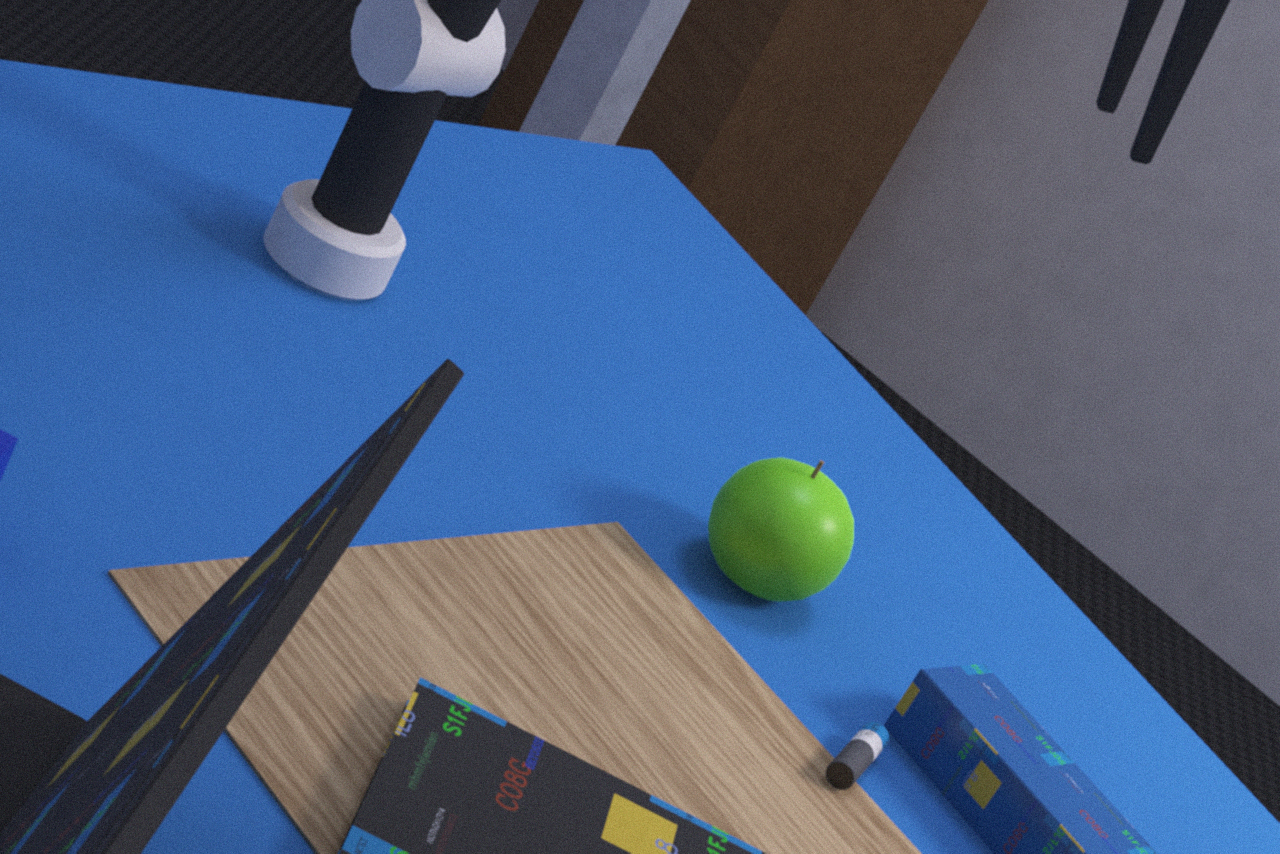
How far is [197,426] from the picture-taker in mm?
1169

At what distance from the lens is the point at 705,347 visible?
4.901 ft

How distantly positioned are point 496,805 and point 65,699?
0.575ft

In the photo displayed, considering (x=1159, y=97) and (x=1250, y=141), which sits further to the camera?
(x=1250, y=141)

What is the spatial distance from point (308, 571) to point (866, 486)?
76.0cm

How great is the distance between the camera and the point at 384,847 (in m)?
0.956

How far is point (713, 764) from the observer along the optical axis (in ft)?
3.710

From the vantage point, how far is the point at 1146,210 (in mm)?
3652

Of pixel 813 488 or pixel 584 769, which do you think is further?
pixel 813 488

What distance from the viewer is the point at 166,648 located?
89.1cm

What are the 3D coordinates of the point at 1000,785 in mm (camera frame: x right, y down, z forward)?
(169, 168, 1178)

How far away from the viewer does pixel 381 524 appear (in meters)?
1.172

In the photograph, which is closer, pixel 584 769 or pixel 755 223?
pixel 584 769

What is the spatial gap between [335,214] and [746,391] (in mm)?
283

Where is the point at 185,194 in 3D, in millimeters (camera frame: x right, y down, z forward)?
(-245, -125, 1351)

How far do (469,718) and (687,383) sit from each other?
1.415 ft

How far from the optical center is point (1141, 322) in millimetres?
3681
